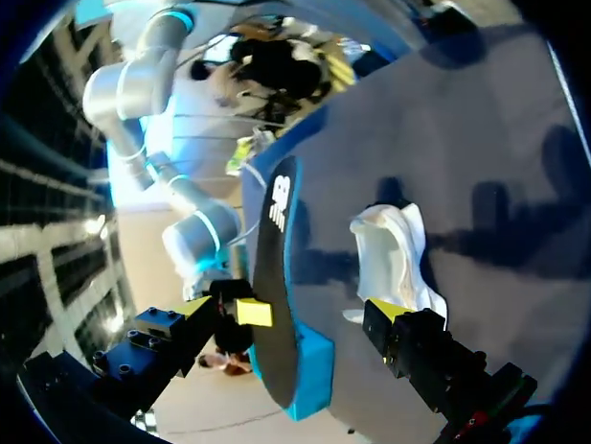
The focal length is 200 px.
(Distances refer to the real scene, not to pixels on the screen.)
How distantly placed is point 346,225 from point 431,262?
21.1 cm

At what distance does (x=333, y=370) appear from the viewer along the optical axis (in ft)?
1.57

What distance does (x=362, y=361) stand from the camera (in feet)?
1.28

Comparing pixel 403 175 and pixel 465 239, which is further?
pixel 403 175

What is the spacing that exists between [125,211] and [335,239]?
88.45 inches

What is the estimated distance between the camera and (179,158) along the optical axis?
1762mm

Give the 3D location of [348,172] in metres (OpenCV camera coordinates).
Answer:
(0.117, -0.110, 0.430)

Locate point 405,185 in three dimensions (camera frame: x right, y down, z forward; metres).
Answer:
(0.193, -0.064, 0.315)

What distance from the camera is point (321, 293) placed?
53.0cm

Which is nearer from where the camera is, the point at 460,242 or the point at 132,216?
the point at 460,242

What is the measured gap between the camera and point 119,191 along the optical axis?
1364 mm

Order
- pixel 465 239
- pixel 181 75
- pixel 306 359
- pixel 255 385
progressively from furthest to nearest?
pixel 255 385 → pixel 181 75 → pixel 306 359 → pixel 465 239

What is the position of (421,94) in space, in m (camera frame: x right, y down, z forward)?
(0.223, -0.224, 0.252)

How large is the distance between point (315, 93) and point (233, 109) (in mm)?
850

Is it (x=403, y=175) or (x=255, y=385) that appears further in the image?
(x=255, y=385)

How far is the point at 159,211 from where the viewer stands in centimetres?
185.9

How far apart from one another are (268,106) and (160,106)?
1992mm

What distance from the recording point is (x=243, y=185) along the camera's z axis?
102.7 centimetres

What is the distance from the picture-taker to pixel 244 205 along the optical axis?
40.62 inches

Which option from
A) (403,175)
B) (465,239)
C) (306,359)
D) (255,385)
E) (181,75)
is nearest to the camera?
(465,239)

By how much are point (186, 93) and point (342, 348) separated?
235.5 centimetres

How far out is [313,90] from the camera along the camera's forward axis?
1432 mm

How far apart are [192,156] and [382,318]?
87.42 inches
